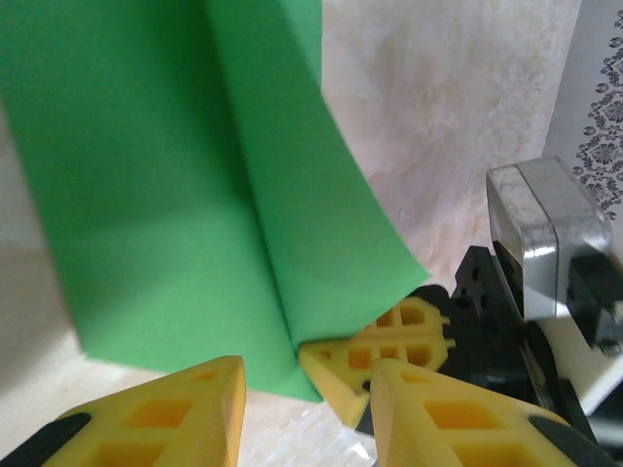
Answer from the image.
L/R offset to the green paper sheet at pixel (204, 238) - Left by 3.2 cm
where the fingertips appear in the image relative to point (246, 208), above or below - Below
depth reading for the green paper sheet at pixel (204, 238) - 12.0 cm
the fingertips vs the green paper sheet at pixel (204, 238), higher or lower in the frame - Lower
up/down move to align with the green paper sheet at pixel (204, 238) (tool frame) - Up by 1.9 cm
